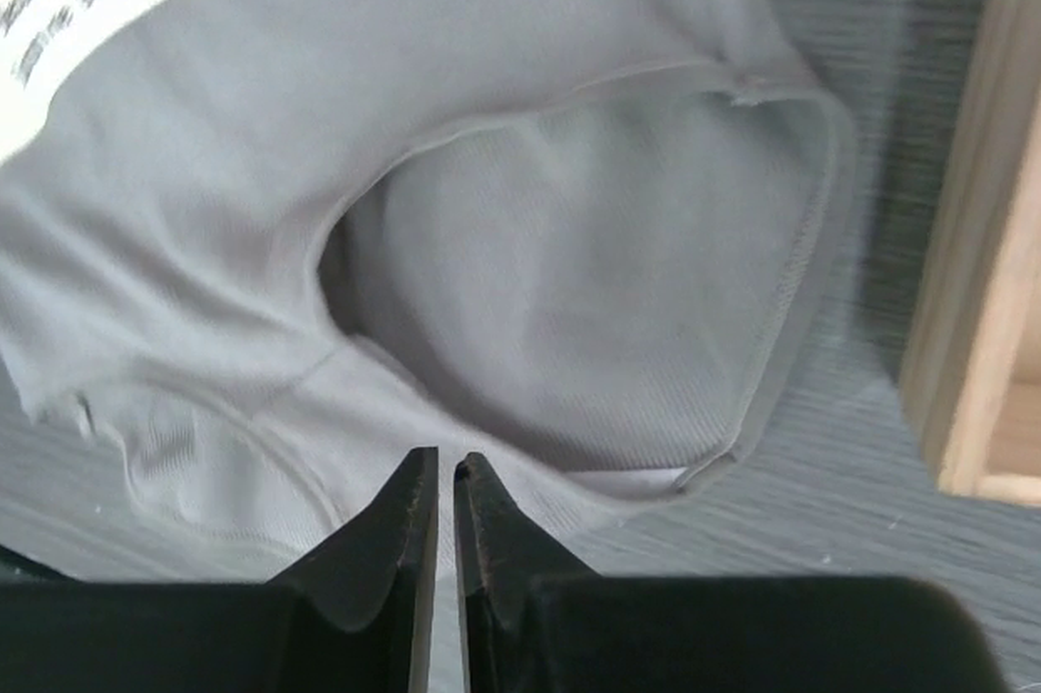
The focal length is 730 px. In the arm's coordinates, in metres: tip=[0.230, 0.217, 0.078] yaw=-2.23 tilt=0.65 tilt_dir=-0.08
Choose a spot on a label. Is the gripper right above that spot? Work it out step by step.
Label: at (49, 7)
Spot straight below the gripper: (535, 364)
Error right in the image: about -0.153 m
Error up in the image: about 0.100 m
Image right, in the arm's axes = (cos(yaw), sin(yaw)) = (cos(-2.23), sin(-2.23)) = (-0.612, -0.790)
Image up, in the arm's axes = (-sin(yaw), cos(yaw)) = (0.790, -0.612)
Move = error right * image right + error up * image up = -0.153 * (-0.612, -0.790) + 0.100 * (0.790, -0.612) = (0.173, 0.060) m
Goal = tip + move = (0.230, 0.217) + (0.173, 0.060) = (0.403, 0.277) m
Distance to move = sqrt(0.173^2 + 0.060^2) = 0.183 m
Lined up (within 0.02 m)? 0.183 >= 0.02, so no
